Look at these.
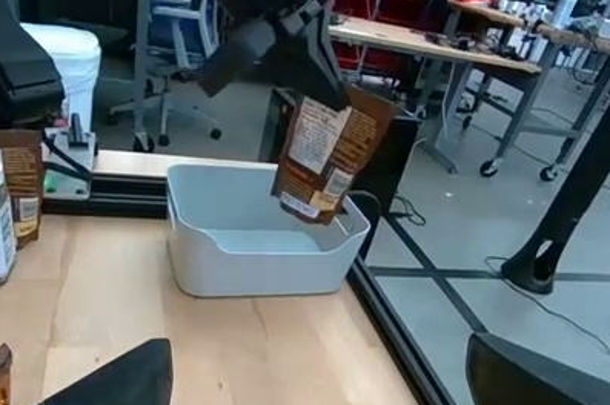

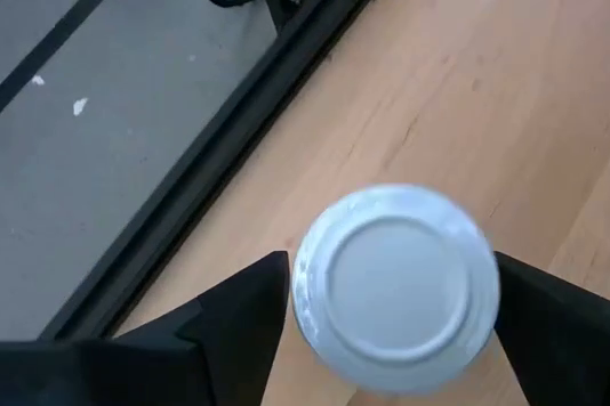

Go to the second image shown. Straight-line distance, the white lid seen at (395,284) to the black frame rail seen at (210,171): 13.0 centimetres.
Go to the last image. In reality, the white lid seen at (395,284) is 4.3 centimetres wide.
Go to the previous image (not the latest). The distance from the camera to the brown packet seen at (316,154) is 44.2 centimetres.
